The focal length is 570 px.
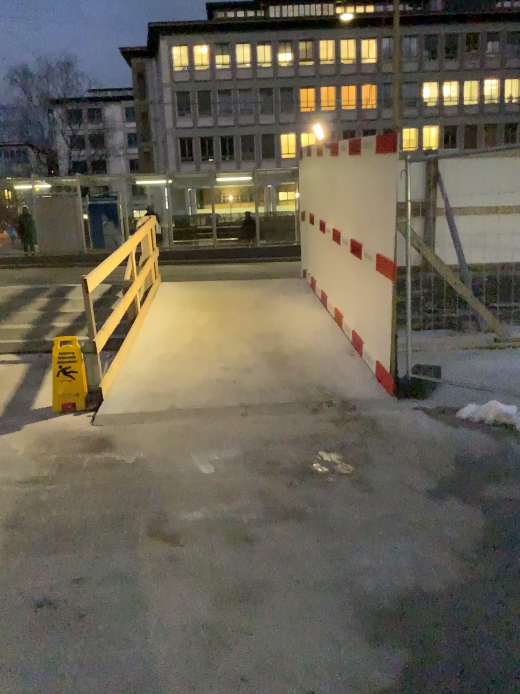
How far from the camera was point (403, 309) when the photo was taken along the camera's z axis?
481 cm

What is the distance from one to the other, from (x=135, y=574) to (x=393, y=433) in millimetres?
2116

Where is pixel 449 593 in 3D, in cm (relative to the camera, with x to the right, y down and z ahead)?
(76, 102, 229)

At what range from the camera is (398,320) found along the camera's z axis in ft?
15.9

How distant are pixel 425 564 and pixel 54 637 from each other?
60.4 inches

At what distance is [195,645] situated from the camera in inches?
81.5

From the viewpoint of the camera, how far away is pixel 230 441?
3.95 meters

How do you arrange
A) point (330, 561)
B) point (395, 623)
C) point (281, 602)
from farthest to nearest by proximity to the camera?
point (330, 561), point (281, 602), point (395, 623)

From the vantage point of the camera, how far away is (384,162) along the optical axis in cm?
461

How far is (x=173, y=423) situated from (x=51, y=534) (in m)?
1.57

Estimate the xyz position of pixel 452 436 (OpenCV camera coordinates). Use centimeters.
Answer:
(131, 66, 388)

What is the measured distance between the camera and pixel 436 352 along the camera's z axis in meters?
4.93

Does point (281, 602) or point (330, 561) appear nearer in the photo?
point (281, 602)

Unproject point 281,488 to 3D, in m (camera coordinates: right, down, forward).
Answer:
(0.13, 0.84, 3.26)

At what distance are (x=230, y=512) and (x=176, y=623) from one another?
2.82 ft

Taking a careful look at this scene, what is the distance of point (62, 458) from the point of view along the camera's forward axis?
12.4ft

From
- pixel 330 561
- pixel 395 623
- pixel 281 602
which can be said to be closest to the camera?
pixel 395 623

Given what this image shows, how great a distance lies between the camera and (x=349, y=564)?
2.51 meters

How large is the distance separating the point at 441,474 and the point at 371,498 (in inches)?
20.5

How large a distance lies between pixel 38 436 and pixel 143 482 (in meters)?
1.26

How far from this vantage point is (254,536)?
2764 millimetres
